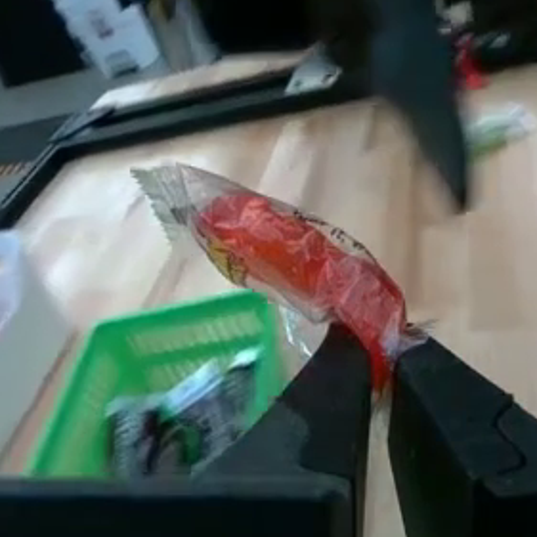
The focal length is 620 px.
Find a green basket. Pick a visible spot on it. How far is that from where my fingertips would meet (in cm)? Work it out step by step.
Where the fingertips would meet: pixel (376, 348), depth ≈ 11.0 cm
Green basket: pixel (150, 348), depth ≈ 35.1 cm
Ahead = object depth - fingertip depth = 35.1 - 11.0 = 24.1 cm
Right of the fingertips ≈ -10.6 cm
Down from the fingertips ≈ 4.2 cm
Distance = sqrt(ahead^2 + right^2 + down^2) = sqrt(24.1^2 + (-10.6)^2 + 4.2^2) = 26.7 cm
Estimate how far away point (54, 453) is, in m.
0.292
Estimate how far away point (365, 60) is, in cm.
17.5
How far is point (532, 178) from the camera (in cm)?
42.0
